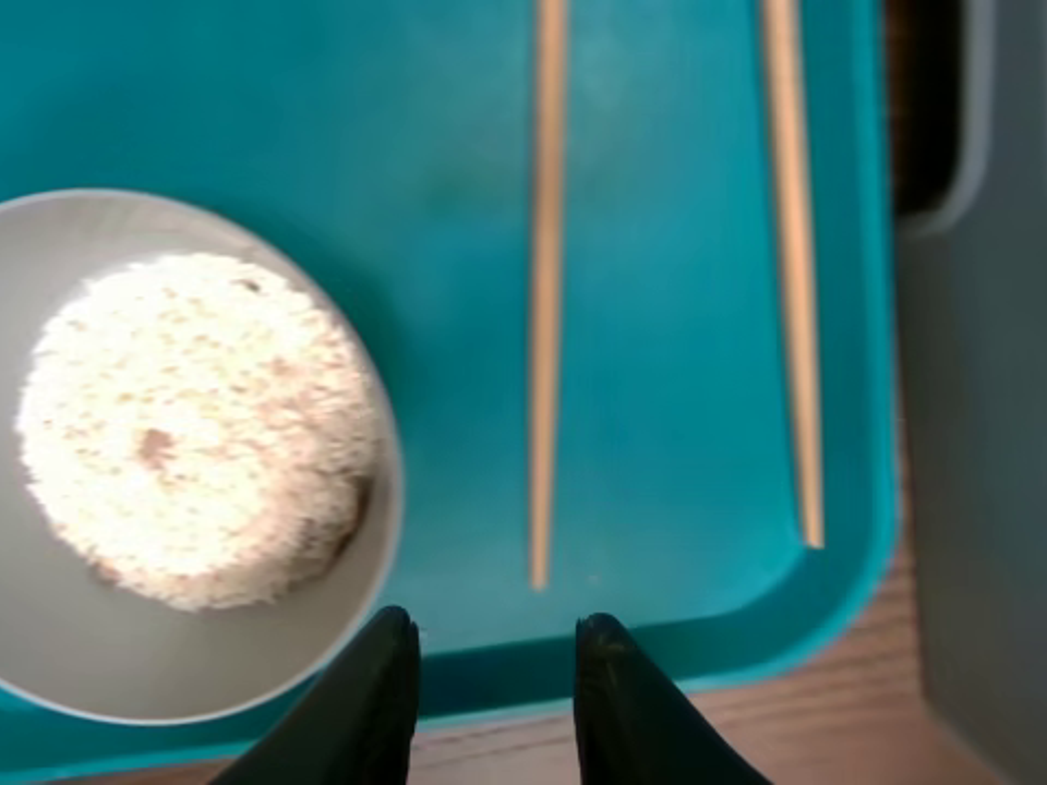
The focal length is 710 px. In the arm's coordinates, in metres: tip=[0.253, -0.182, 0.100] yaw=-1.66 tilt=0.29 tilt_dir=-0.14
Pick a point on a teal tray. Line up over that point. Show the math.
Teal tray: pixel (326, 116)
Spot straight below the gripper: (491, 452)
Offset right in the picture ~ -0.043 m
Offset up in the picture ~ 0.089 m
Picture right, in the arm's axes = (cos(yaw), sin(yaw)) = (cos(-1.66), sin(-1.66)) = (-0.089, -0.996)
Picture up, in the arm's axes = (-sin(yaw), cos(yaw)) = (0.996, -0.089)
Move = offset right * picture right + offset up * picture up = -0.043 * (-0.089, -0.996) + 0.089 * (0.996, -0.089) = (0.092, 0.035) m
Goal = tip + move = (0.253, -0.182) + (0.092, 0.035) = (0.345, -0.147) m
Distance to move = sqrt(0.092**2 + 0.035**2) = 0.098 m
Lined up to begin with (within 0.02 m)? 0.098 >= 0.02, so no
